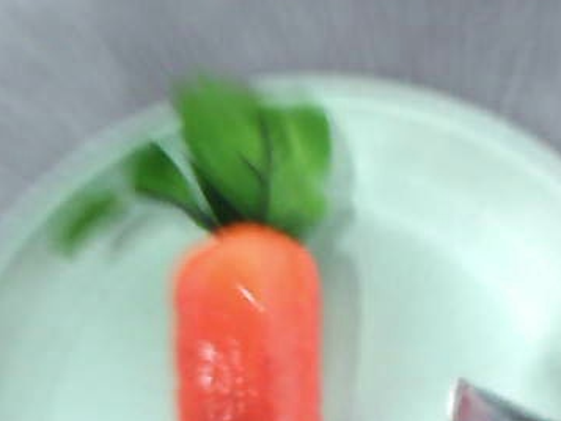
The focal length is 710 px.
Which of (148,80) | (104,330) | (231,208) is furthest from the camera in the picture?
(148,80)

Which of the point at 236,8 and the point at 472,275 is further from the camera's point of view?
the point at 236,8

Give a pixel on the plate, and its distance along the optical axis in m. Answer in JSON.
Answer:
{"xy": [483, 296], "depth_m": 0.194}

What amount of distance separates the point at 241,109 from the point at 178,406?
82 mm

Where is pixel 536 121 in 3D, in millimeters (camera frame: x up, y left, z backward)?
(25, -72, -213)

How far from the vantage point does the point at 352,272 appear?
8.11 inches

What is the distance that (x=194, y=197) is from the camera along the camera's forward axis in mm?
201

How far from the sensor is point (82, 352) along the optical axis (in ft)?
0.699

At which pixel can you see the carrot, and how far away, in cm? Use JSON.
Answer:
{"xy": [244, 388], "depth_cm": 16.5}

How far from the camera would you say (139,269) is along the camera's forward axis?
0.724 feet

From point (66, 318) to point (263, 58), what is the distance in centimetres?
10.7

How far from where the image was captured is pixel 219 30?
0.250 m

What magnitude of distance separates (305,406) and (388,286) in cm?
4.7

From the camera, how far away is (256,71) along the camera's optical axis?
0.789 ft

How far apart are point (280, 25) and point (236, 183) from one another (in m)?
0.077

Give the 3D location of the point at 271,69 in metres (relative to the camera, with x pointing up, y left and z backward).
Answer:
(0.046, 0.003, -0.239)

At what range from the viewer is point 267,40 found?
0.244m

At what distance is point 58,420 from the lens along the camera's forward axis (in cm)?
20.6

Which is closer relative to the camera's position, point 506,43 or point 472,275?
point 472,275
